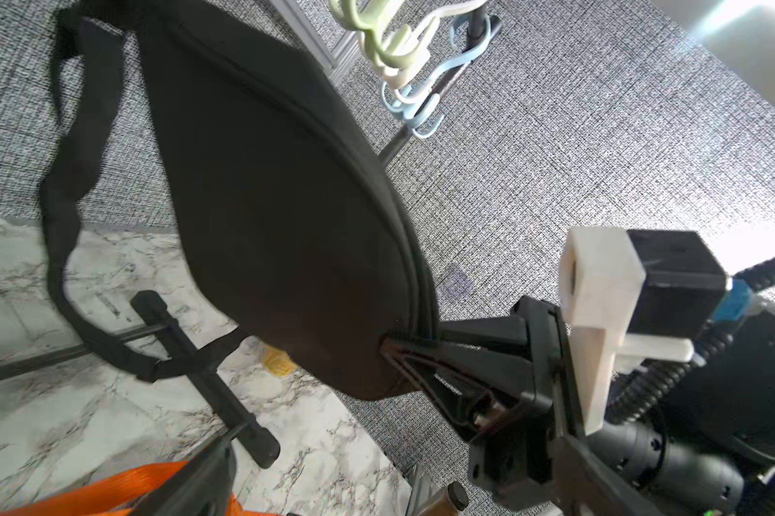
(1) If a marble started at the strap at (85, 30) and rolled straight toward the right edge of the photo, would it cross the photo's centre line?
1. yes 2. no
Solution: 1
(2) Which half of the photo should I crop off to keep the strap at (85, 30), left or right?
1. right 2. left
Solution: 1
